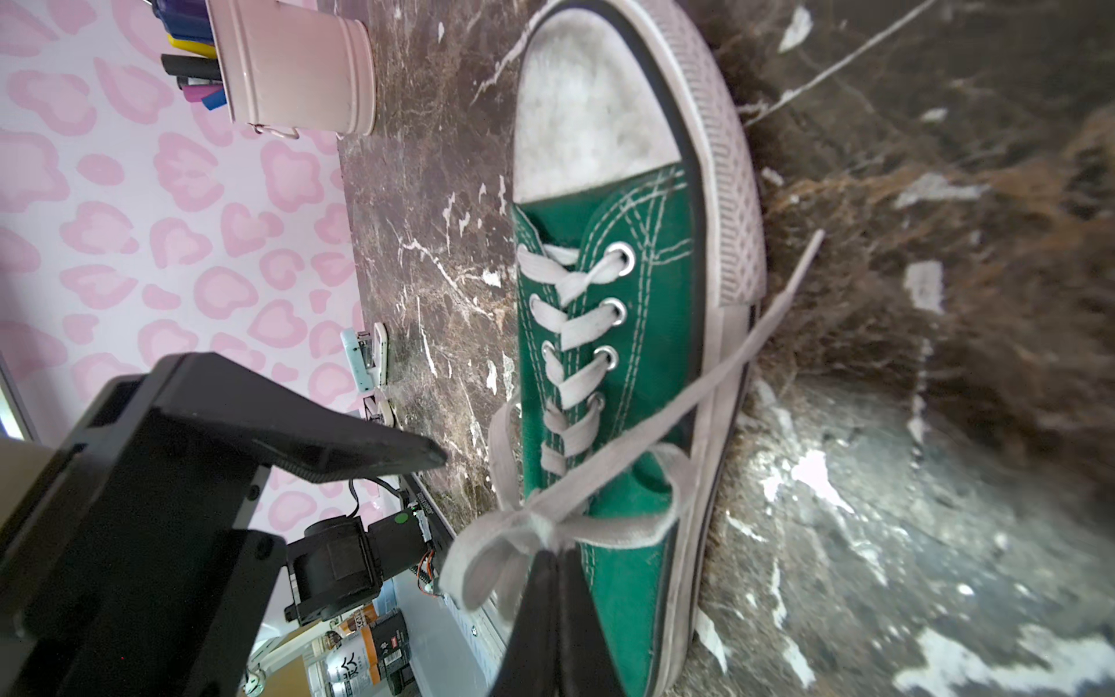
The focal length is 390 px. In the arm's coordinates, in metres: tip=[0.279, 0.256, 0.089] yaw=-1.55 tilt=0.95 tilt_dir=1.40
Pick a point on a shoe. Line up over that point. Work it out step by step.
Shoe: pixel (640, 255)
Going straight down, the gripper lands at: (686, 486)
Error right in the image ≈ -0.019 m
Error up in the image ≈ 0.067 m
Image right, in the arm's axes = (cos(yaw), sin(yaw)) = (cos(-1.55), sin(-1.55)) = (0.021, -1.000)
Image up, in the arm's axes = (-sin(yaw), cos(yaw)) = (1.000, 0.021)
Move = error right · image right + error up · image up = -0.019 · (0.021, -1.000) + 0.067 · (1.000, 0.021) = (0.067, 0.020) m
Goal = tip + move = (0.279, 0.256) + (0.067, 0.020) = (0.346, 0.276) m
Length of the move = √(0.067² + 0.020²) = 0.070 m
Lined up already (within 0.02 m)? 0.070 ≥ 0.02, so no
